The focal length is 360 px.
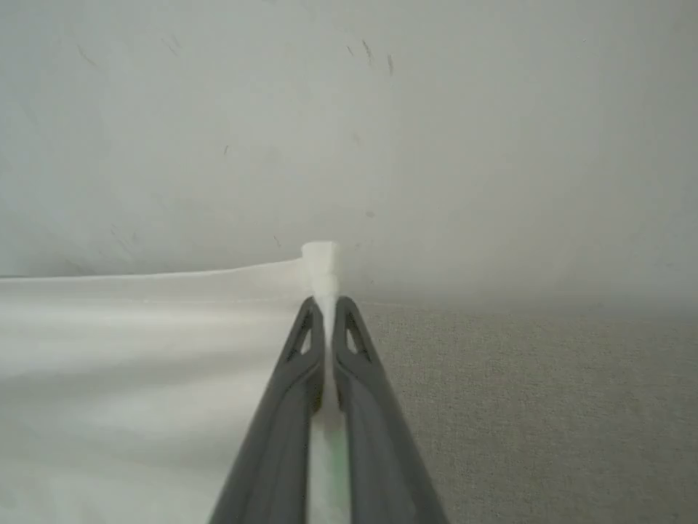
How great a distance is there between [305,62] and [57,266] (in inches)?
22.96

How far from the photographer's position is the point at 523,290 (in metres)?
0.43

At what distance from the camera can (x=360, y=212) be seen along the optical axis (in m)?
0.39

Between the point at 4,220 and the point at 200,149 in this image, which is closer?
the point at 200,149

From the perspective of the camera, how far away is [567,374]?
0.29 m

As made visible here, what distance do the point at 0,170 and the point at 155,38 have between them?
34.6 cm

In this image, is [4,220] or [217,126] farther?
[4,220]

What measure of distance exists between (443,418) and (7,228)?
2.293 ft

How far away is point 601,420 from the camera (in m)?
0.26

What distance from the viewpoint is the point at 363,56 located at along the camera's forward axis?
283 mm

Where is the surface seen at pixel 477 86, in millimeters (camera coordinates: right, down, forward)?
(101, -138, 286)

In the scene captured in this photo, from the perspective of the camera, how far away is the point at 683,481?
0.23 m

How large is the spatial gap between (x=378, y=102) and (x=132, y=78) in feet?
0.77

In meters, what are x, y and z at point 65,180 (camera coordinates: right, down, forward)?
(-0.367, -0.105, 0.439)

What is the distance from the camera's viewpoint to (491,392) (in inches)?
11.13

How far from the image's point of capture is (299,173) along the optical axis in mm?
370

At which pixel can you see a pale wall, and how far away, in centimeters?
[332,131], 33.2 centimeters
